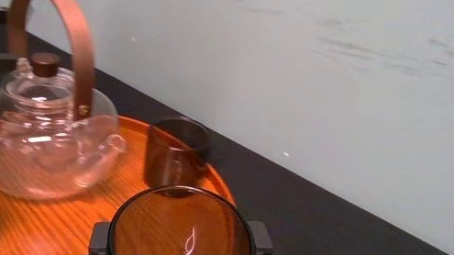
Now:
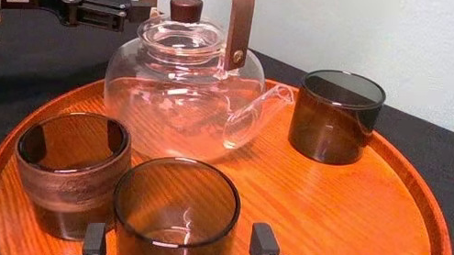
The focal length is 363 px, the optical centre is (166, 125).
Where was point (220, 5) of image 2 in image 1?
[107, 46]
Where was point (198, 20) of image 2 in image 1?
[56, 76]
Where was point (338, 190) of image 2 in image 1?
hidden
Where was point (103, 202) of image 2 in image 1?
out of view
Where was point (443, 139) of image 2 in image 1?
[270, 171]
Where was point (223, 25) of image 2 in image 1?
[110, 64]
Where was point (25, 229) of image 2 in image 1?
out of view
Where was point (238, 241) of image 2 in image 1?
out of view
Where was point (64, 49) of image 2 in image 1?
out of view
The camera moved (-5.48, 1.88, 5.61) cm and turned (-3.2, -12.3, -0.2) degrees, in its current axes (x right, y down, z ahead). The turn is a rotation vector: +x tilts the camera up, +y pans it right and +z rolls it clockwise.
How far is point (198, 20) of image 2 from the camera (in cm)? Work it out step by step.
In image 1: (56, 76)
Lens distortion: small
Corrected for the turn = (56, 76) rotated by (3.2, 12.3, 0.2) degrees = (137, 57)
Shift in x = 137 - 198 = -61 px
Pixels from centre = 137 - 166 = -29 px
Depth = (focal length * move right - pixels from centre * move ahead) / shift = (363 * (-5.48) - (-29) * 5.61) / (-61) = (-1989.24 - (-162.69)) / (-61) = -1826.55 / (-61) = 29.9 cm
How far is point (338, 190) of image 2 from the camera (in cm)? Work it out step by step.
In image 1: hidden, so can't triangulate
Depth ≈ 28.4 cm
